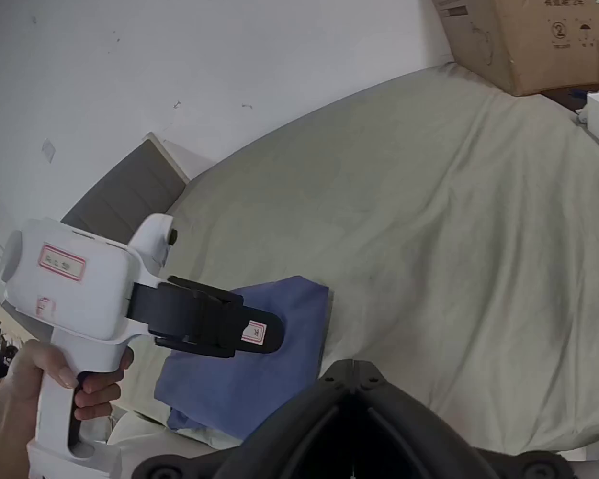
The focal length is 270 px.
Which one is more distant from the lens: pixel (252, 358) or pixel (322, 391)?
pixel (252, 358)
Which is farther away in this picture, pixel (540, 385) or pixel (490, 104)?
pixel (490, 104)
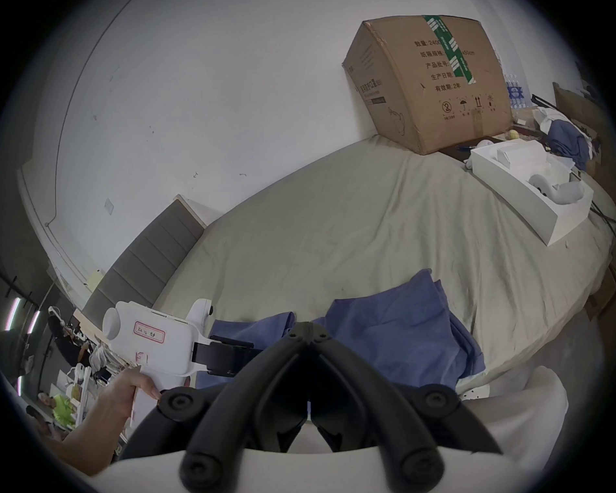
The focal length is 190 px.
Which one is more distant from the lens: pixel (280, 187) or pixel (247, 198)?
pixel (247, 198)
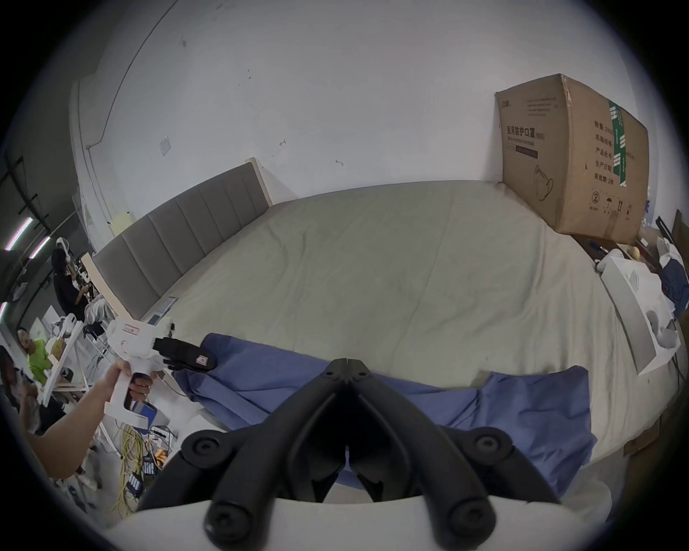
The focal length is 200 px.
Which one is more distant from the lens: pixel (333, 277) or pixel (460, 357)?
pixel (333, 277)
